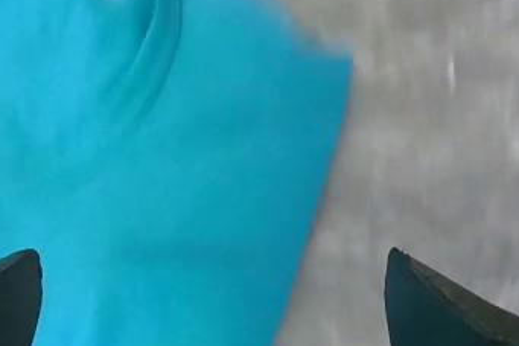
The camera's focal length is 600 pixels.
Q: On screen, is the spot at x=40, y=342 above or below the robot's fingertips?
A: Below
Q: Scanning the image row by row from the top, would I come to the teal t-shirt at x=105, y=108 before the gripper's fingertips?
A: Yes
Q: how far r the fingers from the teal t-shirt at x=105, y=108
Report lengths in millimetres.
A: Approximately 130 millimeters
